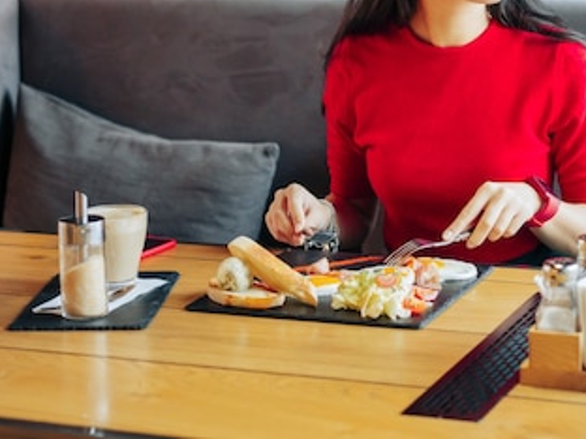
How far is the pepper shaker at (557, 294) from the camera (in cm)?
165.6
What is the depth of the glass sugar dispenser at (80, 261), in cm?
191.2
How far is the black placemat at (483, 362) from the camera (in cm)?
169.1
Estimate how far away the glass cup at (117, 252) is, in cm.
202.5
